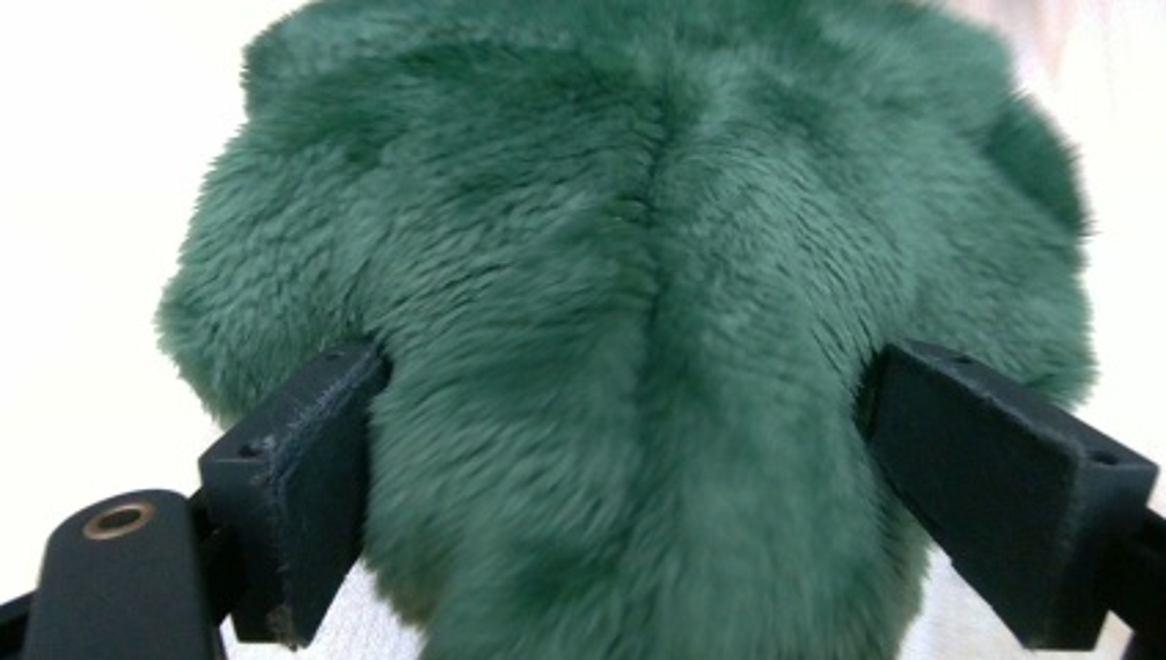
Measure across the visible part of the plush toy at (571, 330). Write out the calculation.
True size ≈ 15.1 cm
Endpoints: (160, 330), (1087, 330)
Apparent size = 1087 - 160 = 927 px
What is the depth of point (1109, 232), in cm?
15.7
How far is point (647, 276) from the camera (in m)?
0.084
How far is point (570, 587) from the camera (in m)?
0.070
